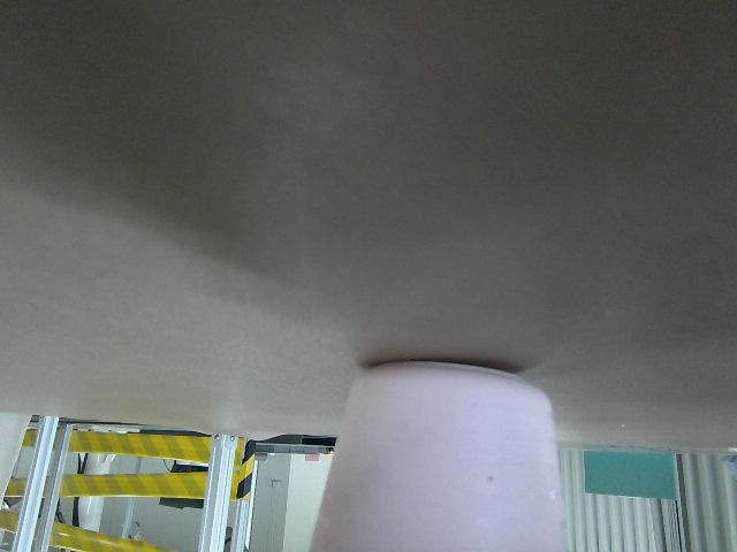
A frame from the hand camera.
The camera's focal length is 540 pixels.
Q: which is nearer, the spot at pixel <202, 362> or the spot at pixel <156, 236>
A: the spot at pixel <156, 236>
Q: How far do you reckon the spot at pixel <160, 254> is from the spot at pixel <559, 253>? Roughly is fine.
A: about 5cm
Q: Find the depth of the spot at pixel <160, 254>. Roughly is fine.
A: about 7cm
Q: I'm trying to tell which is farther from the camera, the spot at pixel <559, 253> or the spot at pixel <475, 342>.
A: the spot at pixel <475, 342>
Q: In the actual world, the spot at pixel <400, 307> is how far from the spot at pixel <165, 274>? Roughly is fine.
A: about 4cm
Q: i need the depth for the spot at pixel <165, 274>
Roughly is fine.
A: about 8cm
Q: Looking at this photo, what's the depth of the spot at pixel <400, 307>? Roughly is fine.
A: about 9cm
